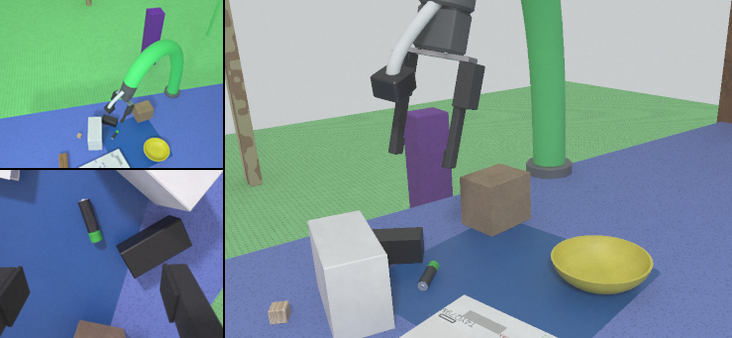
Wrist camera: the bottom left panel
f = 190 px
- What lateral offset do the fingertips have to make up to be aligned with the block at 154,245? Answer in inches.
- 2.1 inches right, roughly.
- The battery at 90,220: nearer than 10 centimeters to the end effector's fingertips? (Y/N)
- N
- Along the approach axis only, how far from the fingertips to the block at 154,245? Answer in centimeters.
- I'd say 11.9 centimeters.
